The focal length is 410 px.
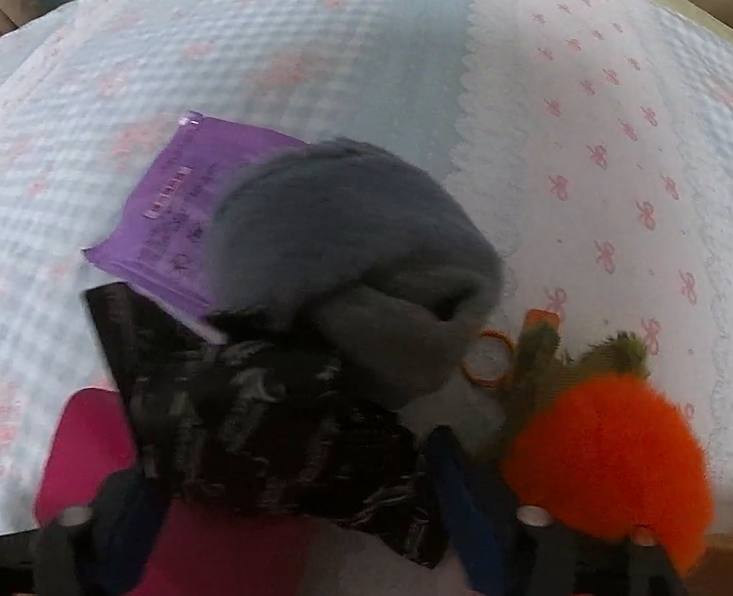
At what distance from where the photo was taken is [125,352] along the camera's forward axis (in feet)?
0.247

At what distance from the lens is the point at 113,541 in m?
0.056

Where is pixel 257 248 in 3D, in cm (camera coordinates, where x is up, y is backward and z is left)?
(1.2, -9.2, 2.5)

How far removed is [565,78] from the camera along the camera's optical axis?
0.668ft

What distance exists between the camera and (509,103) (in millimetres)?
195

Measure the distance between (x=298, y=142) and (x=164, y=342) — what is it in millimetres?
139

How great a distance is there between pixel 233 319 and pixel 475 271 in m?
0.060

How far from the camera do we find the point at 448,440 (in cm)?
10.3

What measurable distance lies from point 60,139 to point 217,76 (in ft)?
0.435

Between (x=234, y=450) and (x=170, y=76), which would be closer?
(x=234, y=450)

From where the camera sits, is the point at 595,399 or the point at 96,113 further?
the point at 96,113

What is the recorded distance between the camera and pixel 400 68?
0.213 m

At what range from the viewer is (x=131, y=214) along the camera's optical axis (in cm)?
18.3

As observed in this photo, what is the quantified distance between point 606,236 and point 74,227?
269mm

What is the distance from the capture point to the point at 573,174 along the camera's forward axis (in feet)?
0.566

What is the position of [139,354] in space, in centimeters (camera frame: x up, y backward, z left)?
(-1.1, -7.7, 4.7)

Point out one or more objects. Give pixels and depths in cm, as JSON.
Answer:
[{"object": "orange fluffy toy", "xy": [608, 452], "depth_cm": 8.0}]

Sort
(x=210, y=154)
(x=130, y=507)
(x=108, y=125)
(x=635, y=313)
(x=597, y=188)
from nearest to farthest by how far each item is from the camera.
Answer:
1. (x=130, y=507)
2. (x=635, y=313)
3. (x=597, y=188)
4. (x=210, y=154)
5. (x=108, y=125)
